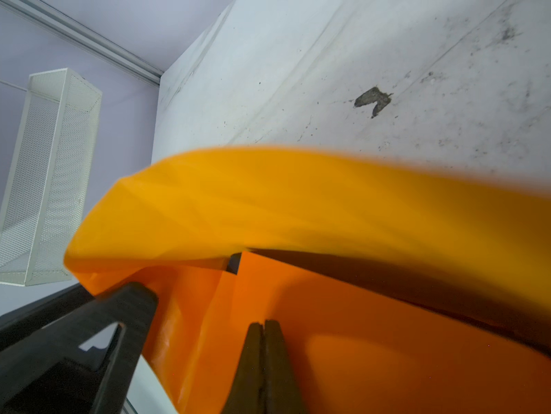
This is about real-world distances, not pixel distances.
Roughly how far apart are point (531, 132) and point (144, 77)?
728mm

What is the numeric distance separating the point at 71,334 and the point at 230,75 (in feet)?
1.254

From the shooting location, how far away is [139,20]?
1.525 feet

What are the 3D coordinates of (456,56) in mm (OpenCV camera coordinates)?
(137, -107, 181)

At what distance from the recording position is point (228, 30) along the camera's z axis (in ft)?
1.307

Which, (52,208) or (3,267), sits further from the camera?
(3,267)

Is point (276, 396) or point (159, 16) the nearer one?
point (276, 396)

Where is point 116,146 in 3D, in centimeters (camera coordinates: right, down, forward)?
(-38.6, -13.7, 53.8)

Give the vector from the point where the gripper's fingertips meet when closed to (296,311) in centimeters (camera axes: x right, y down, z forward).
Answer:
(1.5, -0.8, 0.1)

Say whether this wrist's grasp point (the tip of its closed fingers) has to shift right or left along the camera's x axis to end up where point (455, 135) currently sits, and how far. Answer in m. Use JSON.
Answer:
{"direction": "right", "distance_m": 0.137}

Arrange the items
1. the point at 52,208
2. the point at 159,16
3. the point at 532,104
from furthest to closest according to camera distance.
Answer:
the point at 159,16 > the point at 52,208 > the point at 532,104

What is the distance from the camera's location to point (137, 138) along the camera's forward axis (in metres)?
0.572

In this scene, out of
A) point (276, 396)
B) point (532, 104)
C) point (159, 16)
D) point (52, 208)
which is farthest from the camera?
point (159, 16)

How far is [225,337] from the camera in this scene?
105 millimetres

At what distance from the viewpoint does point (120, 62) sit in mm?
541

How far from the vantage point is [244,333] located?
10.2cm

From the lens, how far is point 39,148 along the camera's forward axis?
0.411 metres

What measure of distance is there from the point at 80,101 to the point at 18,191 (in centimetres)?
19.2

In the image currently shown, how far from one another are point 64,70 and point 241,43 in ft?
0.947

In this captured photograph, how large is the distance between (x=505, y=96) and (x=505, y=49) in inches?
1.22

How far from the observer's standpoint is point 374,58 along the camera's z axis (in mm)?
222

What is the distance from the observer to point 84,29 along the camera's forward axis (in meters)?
0.477

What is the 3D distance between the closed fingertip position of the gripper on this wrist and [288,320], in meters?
0.012

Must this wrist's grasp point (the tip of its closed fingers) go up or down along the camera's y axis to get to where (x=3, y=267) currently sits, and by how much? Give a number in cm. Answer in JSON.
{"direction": "down", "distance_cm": 4.9}

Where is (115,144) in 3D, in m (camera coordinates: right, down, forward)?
(-0.389, -0.141, 0.537)

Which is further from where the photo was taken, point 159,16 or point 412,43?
point 159,16

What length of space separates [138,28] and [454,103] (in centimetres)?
60.8
